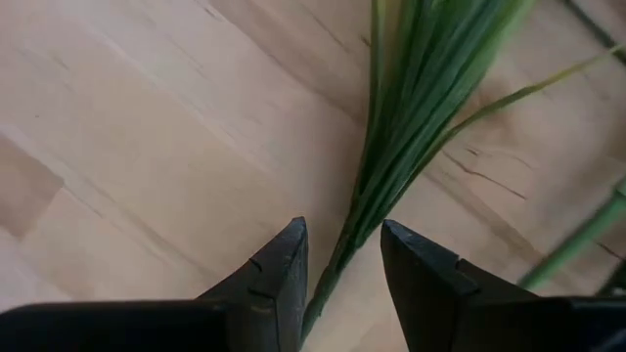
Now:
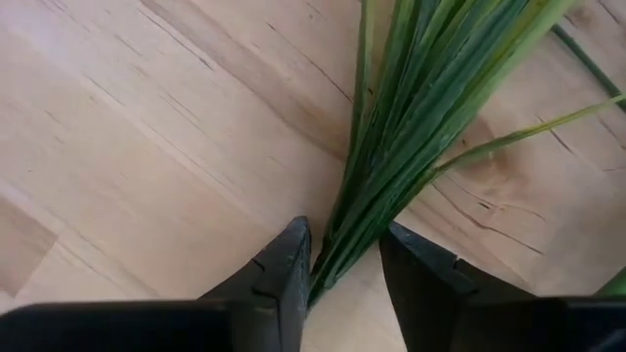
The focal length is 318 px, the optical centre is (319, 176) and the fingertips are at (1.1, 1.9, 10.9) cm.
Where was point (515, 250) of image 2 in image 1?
[501, 195]
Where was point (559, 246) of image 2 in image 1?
[541, 192]
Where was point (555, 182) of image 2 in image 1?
[539, 130]
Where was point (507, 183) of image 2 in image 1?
[494, 130]
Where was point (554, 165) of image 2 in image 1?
[540, 115]
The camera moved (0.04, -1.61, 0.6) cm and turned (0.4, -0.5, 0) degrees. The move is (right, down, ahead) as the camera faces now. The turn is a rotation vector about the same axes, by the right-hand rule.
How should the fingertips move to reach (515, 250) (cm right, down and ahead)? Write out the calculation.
Same point in image 1: (501, 195)
Lens distortion: small
With the camera's turn undone = (501, 195) rotated by (-0.4, 0.5, 0) degrees = (505, 197)
Disparity in y = 197 - 250 = -53 px
Pixels from centre = 197 - 176 = 21 px
Depth = (focal length · move down - pixels from centre · move ahead) / disparity = (318 · (-1.61) - 21 · 0.6) / (-53) = (-511.98 - 12.6) / (-53) = -524.58 / (-53) = 9.9 cm
Right of the camera = (x - centre x) · depth / focal length = (515 - 319) · 9.9 / 318 = 6.1 cm
Down from the camera = (y - centre y) · depth / focal length = (250 - 176) · 9.9 / 318 = 2.3 cm
From the fingertips = (right, down, depth) - fingertips = (6.1, 2.3, 9.9) - (1.1, 1.9, 10.9) = (5.0, 0.4, -1.0) cm
Between the fingers? no
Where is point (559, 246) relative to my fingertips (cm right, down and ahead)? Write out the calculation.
Same point in image 1: (541, 192)
Lens distortion: small
With the camera's turn undone = (541, 192) rotated by (-0.4, 0.5, 0) degrees = (545, 194)
Disparity in y = 194 - 246 = -52 px
Pixels from centre = 194 - 176 = 18 px
Depth = (focal length · move down - pixels from centre · move ahead) / disparity = (318 · (-1.61) - 18 · 0.6) / (-52) = (-511.98 - 10.8) / (-52) = -522.78 / (-52) = 10.1 cm
Right of the camera ≈ 7.8 cm
Down from the camera ≈ 2.3 cm
From the fingertips = (right, down, depth) - fingertips = (7.8, 2.3, 10.1) - (1.1, 1.9, 10.9) = (6.7, 0.4, -0.8) cm
Between the fingers? no
